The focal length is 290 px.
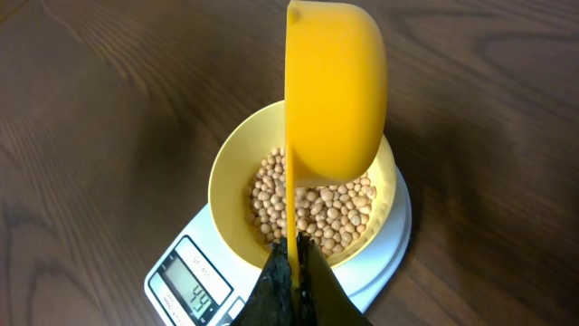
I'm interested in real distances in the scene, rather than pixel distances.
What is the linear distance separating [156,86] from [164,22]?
13.1 cm

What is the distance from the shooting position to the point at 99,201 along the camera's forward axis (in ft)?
1.076

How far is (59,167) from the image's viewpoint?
0.369m

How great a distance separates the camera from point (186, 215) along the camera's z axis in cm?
29.0

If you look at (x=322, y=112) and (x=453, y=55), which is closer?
(x=322, y=112)

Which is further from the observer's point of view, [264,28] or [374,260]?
[264,28]

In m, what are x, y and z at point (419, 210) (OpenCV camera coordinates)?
(0.106, 0.039, 0.235)

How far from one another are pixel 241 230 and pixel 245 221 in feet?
0.037

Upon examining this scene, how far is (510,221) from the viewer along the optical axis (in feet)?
0.705

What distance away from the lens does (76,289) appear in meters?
0.288

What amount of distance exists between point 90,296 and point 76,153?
0.186 m

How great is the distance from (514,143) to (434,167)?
6.6cm

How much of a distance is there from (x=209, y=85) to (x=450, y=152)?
0.274m

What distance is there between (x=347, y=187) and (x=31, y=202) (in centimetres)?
38.6

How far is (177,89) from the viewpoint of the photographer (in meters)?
0.373

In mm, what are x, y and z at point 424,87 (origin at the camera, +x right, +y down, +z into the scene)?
(133, -71, 281)

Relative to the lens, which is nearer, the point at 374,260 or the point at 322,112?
the point at 322,112

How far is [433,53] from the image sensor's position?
295 millimetres

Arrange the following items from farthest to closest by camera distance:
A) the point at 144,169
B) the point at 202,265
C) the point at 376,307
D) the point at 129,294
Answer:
the point at 144,169 > the point at 129,294 > the point at 202,265 > the point at 376,307

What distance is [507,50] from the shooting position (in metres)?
0.276

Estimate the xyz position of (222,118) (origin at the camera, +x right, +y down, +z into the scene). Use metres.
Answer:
(-0.073, -0.049, 0.332)

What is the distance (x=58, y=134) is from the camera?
1.308 feet

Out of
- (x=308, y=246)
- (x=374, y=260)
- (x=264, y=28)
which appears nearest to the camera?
(x=308, y=246)
